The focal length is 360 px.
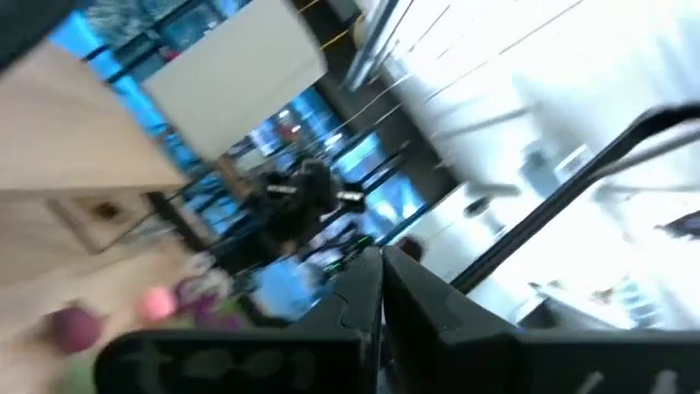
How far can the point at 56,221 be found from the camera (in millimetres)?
436

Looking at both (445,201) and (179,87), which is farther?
(445,201)

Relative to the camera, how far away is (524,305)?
411.0 centimetres

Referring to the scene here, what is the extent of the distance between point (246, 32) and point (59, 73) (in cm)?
27.3

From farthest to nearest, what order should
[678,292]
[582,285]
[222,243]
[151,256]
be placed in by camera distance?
[582,285] → [678,292] → [222,243] → [151,256]

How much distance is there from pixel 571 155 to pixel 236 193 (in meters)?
2.865

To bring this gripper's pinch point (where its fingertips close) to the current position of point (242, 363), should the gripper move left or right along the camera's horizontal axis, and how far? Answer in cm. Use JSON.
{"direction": "left", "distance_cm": 2.1}

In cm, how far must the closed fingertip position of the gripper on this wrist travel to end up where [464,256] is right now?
489.3

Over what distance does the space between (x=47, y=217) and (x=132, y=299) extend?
0.142m

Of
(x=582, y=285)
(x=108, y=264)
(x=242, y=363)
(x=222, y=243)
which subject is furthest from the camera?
(x=582, y=285)

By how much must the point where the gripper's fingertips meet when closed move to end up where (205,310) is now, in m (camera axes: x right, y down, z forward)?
(-0.226, 0.142, 0.408)

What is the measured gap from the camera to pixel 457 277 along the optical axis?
0.829 metres

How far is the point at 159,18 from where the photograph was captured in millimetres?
4023

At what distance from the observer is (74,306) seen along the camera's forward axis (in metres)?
0.327

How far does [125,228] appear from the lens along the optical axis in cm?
56.5

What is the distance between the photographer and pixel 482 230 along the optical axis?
4829 mm

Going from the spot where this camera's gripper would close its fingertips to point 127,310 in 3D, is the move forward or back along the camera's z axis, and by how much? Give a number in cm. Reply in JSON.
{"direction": "forward", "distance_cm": 33.0}

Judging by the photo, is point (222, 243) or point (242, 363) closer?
point (242, 363)

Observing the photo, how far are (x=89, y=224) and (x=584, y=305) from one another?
3.817m

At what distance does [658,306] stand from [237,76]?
383.7 centimetres

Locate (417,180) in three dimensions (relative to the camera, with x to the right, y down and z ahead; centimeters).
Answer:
(89.0, -28.5, 487.2)

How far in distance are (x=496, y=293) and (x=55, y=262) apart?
4495 millimetres

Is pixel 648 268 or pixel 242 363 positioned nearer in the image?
pixel 242 363

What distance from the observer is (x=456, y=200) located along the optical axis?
4891 mm

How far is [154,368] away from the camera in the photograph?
0.115ft

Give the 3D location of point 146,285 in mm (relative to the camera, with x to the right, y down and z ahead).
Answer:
(-301, 123, 512)

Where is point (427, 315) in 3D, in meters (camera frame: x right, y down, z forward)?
(0.014, 0.021, 0.065)
